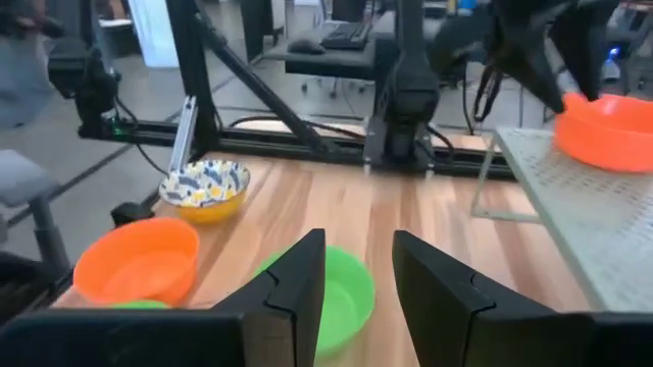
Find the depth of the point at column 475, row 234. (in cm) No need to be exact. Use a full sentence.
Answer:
The distance between the lens and the point at column 475, row 234 is 45 cm.
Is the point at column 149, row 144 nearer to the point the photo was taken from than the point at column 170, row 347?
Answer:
no
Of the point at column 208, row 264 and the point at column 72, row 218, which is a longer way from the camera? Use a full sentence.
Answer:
Measured from the camera, the farther of the point at column 208, row 264 and the point at column 72, row 218 is the point at column 72, row 218.
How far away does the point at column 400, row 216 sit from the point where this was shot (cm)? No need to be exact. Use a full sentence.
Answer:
The photo places the point at column 400, row 216 at a depth of 49 cm.
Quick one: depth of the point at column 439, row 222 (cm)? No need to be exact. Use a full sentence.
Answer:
The z-distance from the camera to the point at column 439, row 222 is 47 cm.
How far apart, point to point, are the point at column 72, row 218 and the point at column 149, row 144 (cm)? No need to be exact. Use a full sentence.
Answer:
A string stretched from the point at column 72, row 218 to the point at column 149, row 144 would measure 150 cm.
